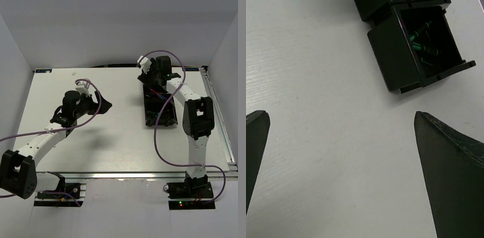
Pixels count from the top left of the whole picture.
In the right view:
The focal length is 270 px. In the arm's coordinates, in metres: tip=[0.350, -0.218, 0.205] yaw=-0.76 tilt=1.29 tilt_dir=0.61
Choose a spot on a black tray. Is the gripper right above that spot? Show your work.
Black tray: at (389, 52)
Going straight down, the gripper lands at: (254, 149)
Error right in the image ≈ 0.166 m
Error up in the image ≈ 0.146 m
Image right, in the arm's axes = (cos(yaw), sin(yaw)) = (cos(-0.76), sin(-0.76)) = (0.725, -0.689)
Image up, in the arm's axes = (-sin(yaw), cos(yaw)) = (0.689, 0.725)
Move = error right × image right + error up × image up = 0.166 × (0.725, -0.689) + 0.146 × (0.689, 0.725) = (0.221, -0.009) m
Goal = tip + move = (0.350, -0.218) + (0.221, -0.009) = (0.571, -0.227) m
Distance to move = √(0.221² + (-0.009)²) = 0.221 m
Lined up (within 0.02 m)? 0.221 ≥ 0.02, so no
